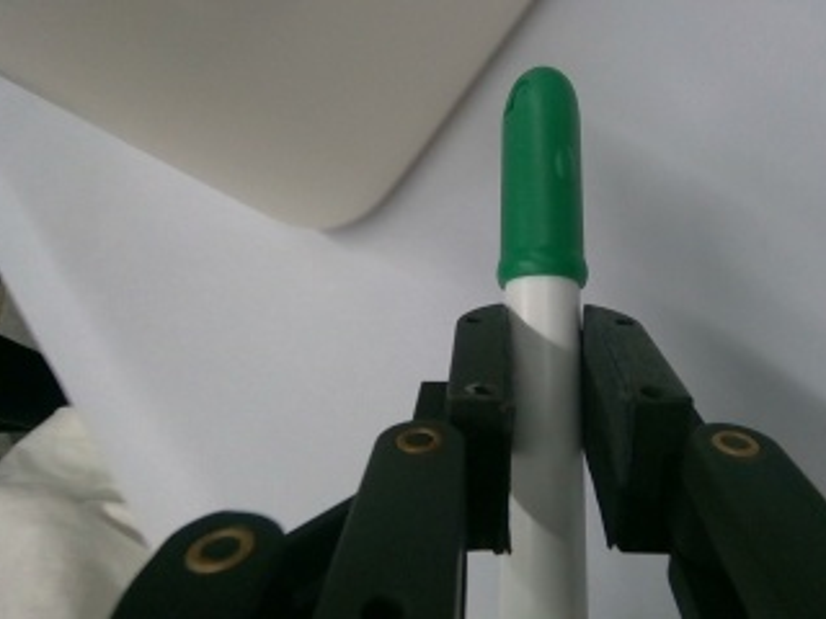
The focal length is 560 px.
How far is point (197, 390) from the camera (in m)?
0.22
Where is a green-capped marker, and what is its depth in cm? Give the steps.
Pixel: (543, 174)
Edge pixels: (504, 176), (579, 176)
Apparent size = 579 − 504 = 75 px
True size ≈ 1.5 cm
Distance from the camera = focal length × true size / apparent size = 560 × 1.5 / 75 = 11.2 cm
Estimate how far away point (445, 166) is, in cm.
20.2
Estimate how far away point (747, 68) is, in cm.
16.8
